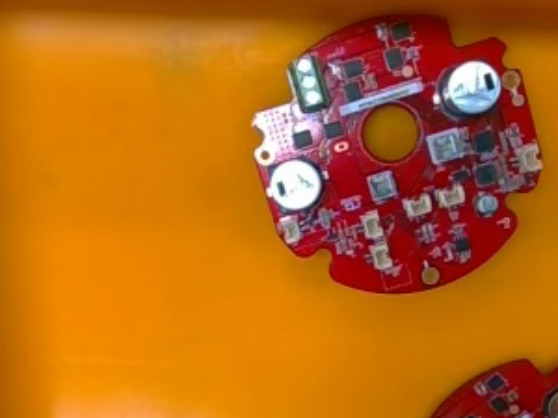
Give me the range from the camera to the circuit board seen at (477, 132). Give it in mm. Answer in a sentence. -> The depth of the circuit board seen at (477, 132) is 239 millimeters.
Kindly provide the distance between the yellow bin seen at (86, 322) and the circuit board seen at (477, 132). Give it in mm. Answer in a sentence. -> The actual distance between the yellow bin seen at (86, 322) and the circuit board seen at (477, 132) is close to 157 millimeters.
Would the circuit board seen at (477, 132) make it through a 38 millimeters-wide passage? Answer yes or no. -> No
